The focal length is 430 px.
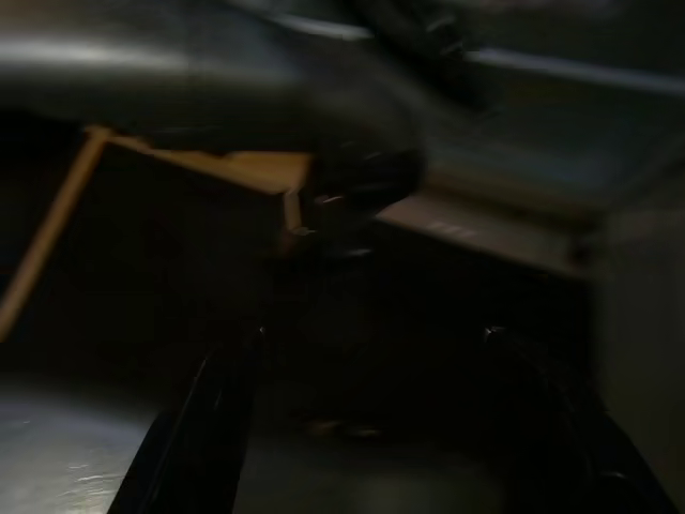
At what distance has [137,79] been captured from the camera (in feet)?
0.69

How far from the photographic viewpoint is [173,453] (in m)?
0.07

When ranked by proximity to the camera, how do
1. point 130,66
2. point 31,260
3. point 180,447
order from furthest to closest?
1. point 31,260
2. point 130,66
3. point 180,447

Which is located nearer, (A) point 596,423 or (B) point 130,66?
(A) point 596,423

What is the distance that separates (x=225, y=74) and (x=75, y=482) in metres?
0.56

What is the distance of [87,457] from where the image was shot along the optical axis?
0.55 m

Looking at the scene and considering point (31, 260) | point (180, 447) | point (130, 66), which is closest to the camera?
point (180, 447)

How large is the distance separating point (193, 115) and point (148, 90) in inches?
0.92

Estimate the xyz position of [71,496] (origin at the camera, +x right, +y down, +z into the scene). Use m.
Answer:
(-0.331, 0.298, 0.524)

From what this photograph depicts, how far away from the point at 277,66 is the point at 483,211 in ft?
2.32

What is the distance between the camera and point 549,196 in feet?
2.71

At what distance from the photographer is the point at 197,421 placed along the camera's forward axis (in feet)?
0.23

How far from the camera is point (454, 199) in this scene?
87.1 centimetres

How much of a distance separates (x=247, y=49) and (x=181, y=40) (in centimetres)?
3.3

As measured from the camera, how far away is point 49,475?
0.53m

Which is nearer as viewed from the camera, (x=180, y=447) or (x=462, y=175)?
(x=180, y=447)

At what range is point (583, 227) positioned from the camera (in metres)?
0.85

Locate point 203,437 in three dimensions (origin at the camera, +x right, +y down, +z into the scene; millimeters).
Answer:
(-23, 30, 70)

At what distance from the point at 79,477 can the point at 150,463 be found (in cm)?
61.0

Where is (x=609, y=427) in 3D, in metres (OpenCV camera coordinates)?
(0.043, 0.029, 0.070)

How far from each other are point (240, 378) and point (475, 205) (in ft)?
2.75

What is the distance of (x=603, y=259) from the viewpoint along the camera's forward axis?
81.1 centimetres
